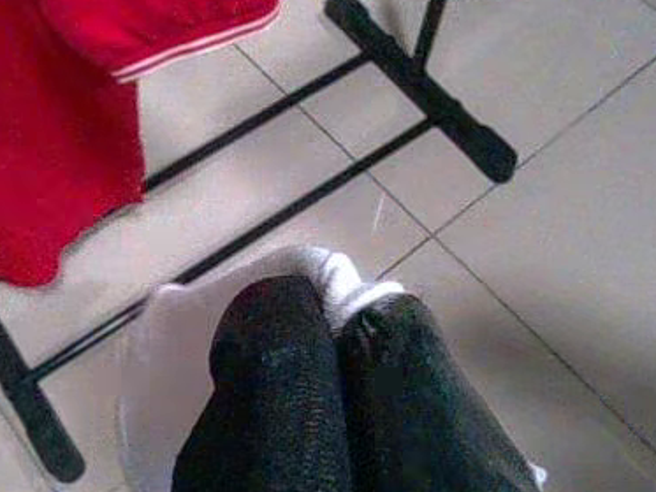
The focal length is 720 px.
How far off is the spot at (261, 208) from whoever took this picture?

From the lens, the spot at (261, 208) is about 35.4 inches away.

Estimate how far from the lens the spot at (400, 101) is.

The spot at (400, 101) sits 39.3 inches from the camera.

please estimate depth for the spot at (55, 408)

The camera sees the spot at (55, 408) at a depth of 30.6 inches.

